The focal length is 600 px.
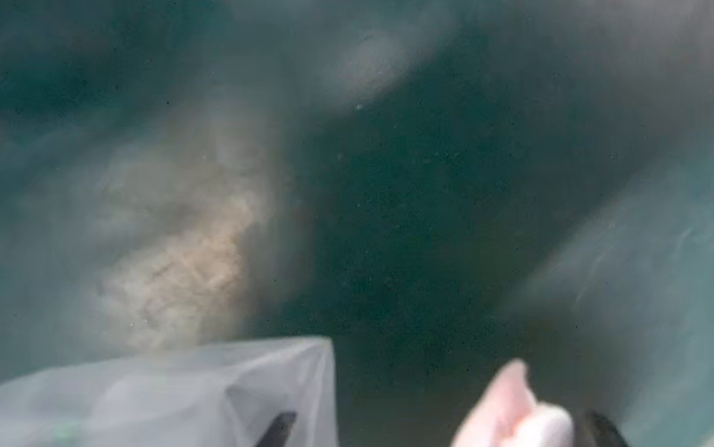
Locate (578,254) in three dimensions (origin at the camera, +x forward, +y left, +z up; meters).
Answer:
(0.199, -0.076, -0.009)

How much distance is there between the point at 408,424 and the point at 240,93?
4.69 inches

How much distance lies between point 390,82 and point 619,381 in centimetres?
17.1

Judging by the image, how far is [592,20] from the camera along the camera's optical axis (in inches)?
6.11

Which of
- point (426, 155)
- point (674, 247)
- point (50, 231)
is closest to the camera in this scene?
point (50, 231)

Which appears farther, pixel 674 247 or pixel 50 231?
pixel 674 247

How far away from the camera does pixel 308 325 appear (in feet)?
0.55

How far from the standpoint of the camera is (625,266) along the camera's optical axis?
0.697 feet

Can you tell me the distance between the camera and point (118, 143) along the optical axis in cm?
12.7

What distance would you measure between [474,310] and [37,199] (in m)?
0.12

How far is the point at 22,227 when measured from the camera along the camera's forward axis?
12.9cm

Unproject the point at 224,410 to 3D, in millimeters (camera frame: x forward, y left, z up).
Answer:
(167, 32, -42)

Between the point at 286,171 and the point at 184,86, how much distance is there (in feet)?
0.10

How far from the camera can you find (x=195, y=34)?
12.1 cm

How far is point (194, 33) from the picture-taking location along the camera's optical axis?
0.397ft

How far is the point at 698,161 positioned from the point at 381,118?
0.13 metres

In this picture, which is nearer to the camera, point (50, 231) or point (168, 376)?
point (50, 231)

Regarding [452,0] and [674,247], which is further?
[674,247]

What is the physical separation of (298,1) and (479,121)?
0.193 ft

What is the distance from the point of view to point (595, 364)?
0.762 ft

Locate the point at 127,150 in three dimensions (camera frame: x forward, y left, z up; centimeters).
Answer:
(12.8, 4.5, 1.5)

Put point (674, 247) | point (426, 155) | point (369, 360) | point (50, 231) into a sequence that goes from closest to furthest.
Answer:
point (50, 231) < point (426, 155) < point (369, 360) < point (674, 247)

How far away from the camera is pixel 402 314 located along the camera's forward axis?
0.589ft
